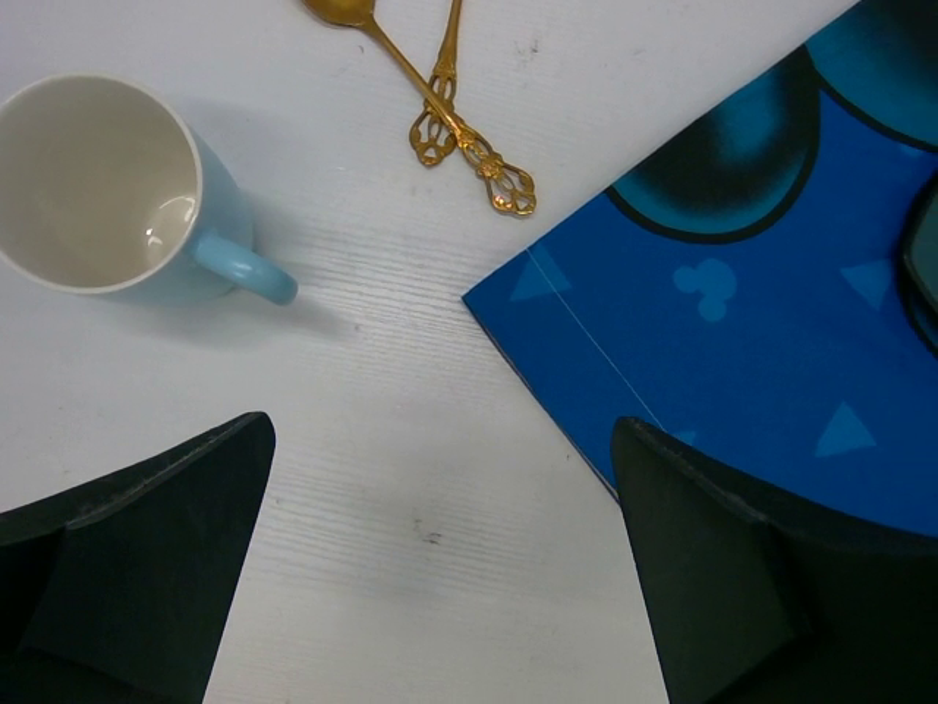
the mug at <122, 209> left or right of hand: Left.
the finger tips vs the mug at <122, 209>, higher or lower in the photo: Lower.
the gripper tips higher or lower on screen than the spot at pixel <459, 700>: Higher.
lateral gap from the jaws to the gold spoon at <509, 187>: Right: 3.0 cm.
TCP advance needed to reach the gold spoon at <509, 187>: 19.0 cm.
